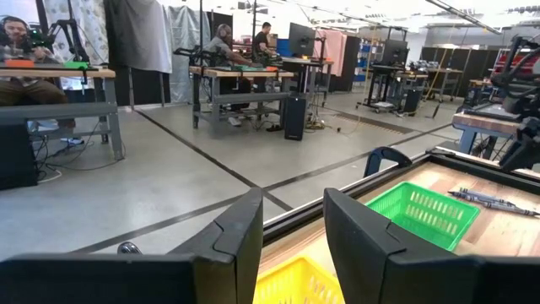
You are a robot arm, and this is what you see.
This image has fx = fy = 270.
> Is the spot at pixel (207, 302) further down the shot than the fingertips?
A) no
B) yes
B
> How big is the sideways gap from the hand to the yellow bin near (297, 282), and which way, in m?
Right: 0.014 m
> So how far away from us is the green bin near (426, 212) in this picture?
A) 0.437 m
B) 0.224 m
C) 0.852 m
A
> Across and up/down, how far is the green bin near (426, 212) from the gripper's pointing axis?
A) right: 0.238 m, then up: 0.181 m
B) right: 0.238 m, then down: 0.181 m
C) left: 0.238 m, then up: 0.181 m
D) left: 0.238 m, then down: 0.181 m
B
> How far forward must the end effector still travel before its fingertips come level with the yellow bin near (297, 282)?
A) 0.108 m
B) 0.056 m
A
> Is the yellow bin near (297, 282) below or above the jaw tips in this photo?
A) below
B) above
A
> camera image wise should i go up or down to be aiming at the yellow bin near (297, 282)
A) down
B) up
A
